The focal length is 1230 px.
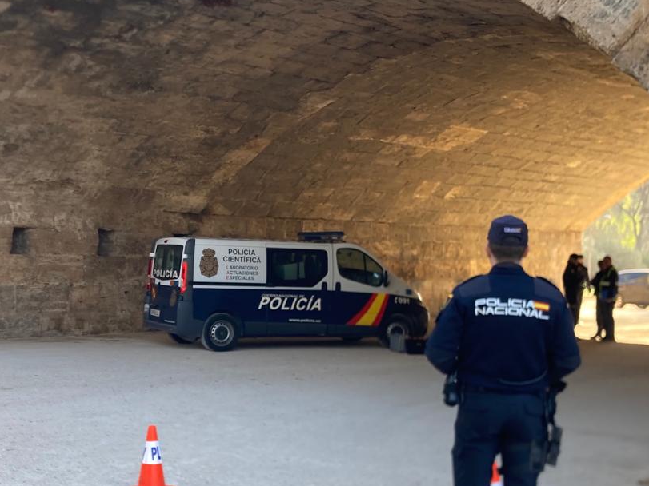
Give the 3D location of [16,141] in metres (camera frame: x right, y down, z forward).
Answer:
(-3.99, -1.31, 15.81)

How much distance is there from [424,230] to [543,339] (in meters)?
18.4

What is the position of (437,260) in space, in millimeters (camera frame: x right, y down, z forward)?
(2113, 331, 23277)

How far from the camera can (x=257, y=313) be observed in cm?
1618

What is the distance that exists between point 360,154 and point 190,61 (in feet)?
17.1

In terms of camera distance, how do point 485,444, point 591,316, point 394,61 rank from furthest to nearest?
1. point 591,316
2. point 394,61
3. point 485,444

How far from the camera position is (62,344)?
52.6 ft

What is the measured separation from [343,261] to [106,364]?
4378 millimetres

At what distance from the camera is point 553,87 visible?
18331 mm

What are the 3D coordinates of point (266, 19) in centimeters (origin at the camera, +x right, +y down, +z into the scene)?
(-65, -245, 1363)

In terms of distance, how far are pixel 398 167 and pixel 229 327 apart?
576 cm

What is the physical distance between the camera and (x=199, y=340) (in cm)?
1657

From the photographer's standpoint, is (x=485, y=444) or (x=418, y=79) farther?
(x=418, y=79)

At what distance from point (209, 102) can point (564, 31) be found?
469cm

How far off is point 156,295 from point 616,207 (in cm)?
5318

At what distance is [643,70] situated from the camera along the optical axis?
24.4ft

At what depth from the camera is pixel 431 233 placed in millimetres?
23050

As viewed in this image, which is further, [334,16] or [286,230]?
[286,230]

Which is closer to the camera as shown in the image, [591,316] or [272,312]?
[272,312]

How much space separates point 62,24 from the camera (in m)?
13.5

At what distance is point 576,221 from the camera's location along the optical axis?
27379 mm

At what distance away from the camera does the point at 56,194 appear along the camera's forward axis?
17.1 m

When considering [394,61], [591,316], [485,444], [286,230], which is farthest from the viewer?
[591,316]
